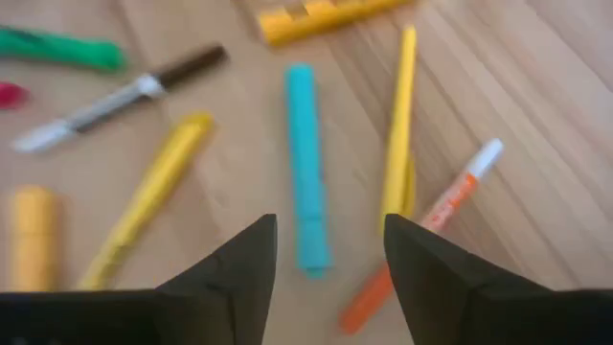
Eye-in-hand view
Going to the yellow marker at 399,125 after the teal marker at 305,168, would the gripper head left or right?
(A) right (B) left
(A) right
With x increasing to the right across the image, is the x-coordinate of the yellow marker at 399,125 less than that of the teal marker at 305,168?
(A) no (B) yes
(A) no
